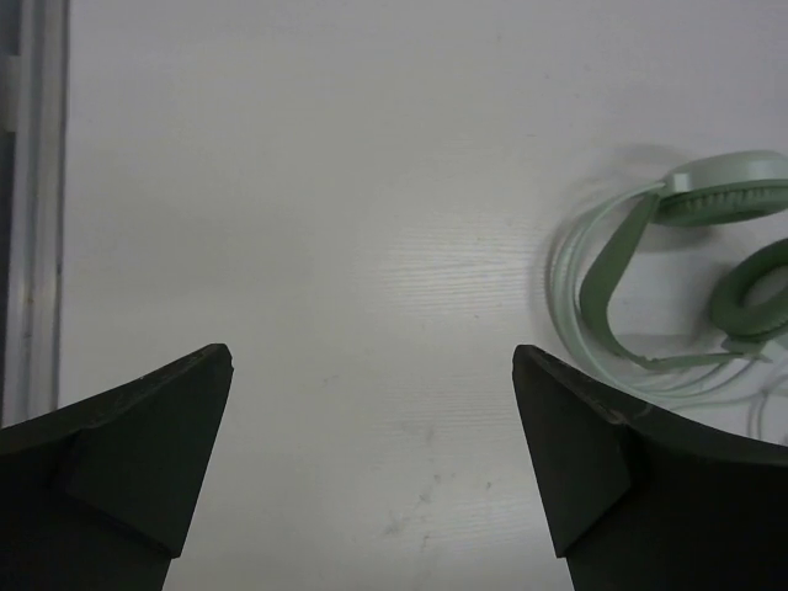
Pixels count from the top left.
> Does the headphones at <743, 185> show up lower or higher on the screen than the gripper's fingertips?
Higher.
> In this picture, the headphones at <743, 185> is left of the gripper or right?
Right.
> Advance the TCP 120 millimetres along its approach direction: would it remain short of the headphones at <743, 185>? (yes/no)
Yes.
